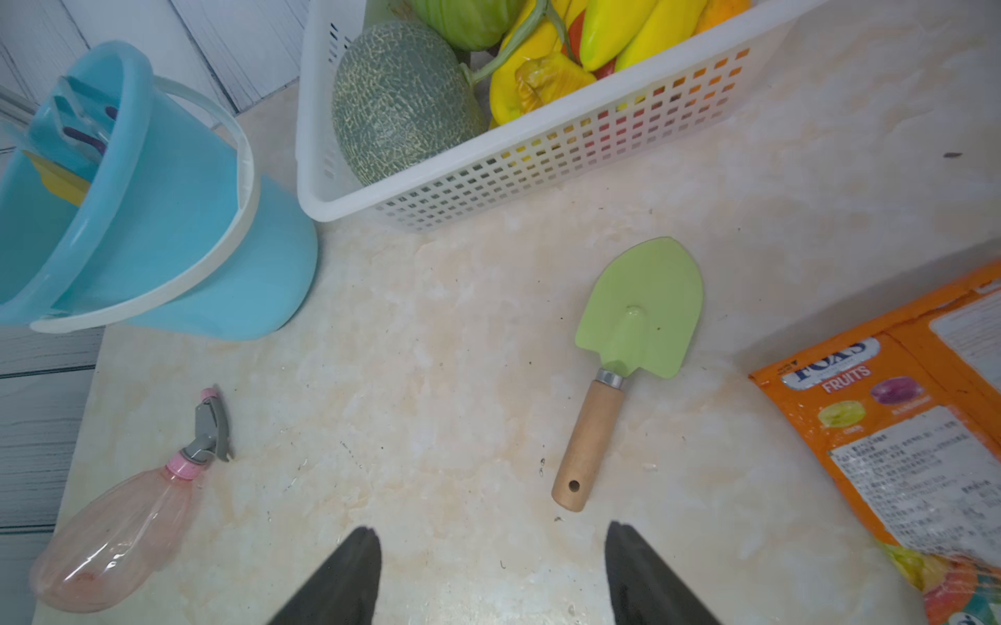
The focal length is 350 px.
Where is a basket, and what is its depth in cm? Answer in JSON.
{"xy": [655, 102], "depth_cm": 21.1}
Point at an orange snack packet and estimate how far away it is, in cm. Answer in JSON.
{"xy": [888, 398], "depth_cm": 16.9}
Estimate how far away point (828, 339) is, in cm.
18.9
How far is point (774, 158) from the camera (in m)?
0.237
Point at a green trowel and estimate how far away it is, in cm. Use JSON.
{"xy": [644, 304], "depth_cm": 24.0}
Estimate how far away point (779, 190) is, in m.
0.232
